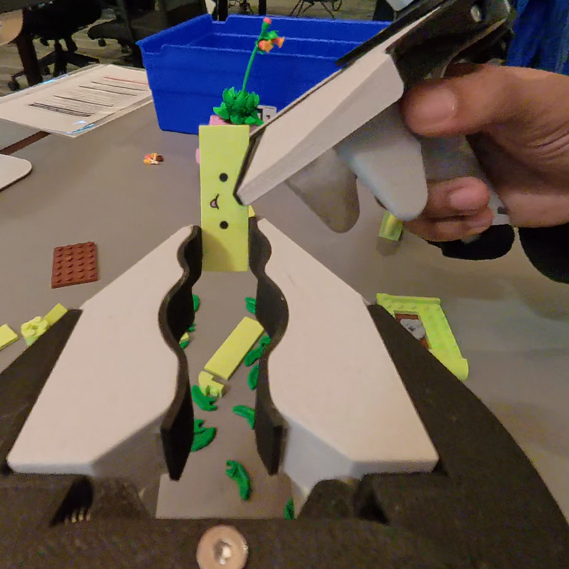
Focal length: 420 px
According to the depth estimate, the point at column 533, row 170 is 20.2 cm from the camera.
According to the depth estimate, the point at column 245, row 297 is 29.5 cm from the camera.
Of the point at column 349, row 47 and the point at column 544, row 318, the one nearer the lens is the point at column 544, row 318.
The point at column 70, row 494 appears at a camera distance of 5.7 cm.
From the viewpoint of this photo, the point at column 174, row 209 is 37.6 cm away.
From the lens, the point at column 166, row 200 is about 38.4 cm away.
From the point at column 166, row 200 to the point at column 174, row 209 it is 1.7 cm.
